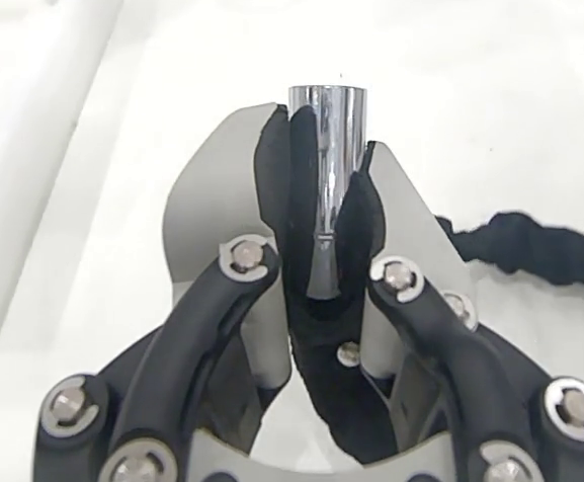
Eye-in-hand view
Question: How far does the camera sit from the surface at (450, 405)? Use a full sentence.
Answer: In camera coordinates, the surface at (450, 405) has a depth of 2.9 inches.

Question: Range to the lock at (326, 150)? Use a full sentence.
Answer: The range from the camera to the lock at (326, 150) is 4.4 inches.

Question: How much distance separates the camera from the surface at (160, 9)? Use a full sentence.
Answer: The range from the camera to the surface at (160, 9) is 15.0 inches.

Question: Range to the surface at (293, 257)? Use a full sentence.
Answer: The estimated depth of the surface at (293, 257) from the camera is 4.6 inches.

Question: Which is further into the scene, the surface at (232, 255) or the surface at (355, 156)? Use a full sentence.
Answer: Of the surface at (232, 255) and the surface at (355, 156), the more remote from the camera is the surface at (355, 156).

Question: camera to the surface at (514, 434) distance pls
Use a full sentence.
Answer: The distance from the camera to the surface at (514, 434) is 2.7 inches.

